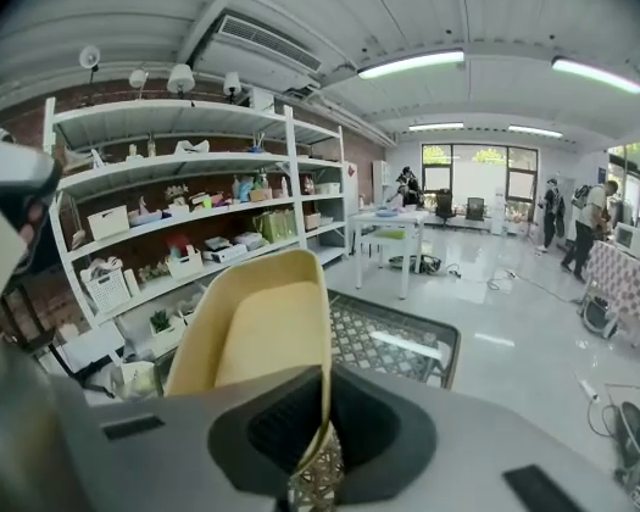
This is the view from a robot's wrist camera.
Q1. Which of these two is further from the camera: the spot at [457, 318], the table at [390, 337]?
A1. The spot at [457, 318].

Q2. Please report the distance between the lens and the spot at [333, 176].
A2. Roughly 9.0 feet.

Q3. I want the one farther from the camera, the spot at [352, 172] or the spot at [350, 302].
A3. The spot at [352, 172].

Q4. Can you measure the spot at [333, 176] to the spot at [162, 187]?
A4. Roughly 7.3 feet.

Q5. What is the depth value of the spot at [477, 143]?
A5. Roughly 12.4 feet.

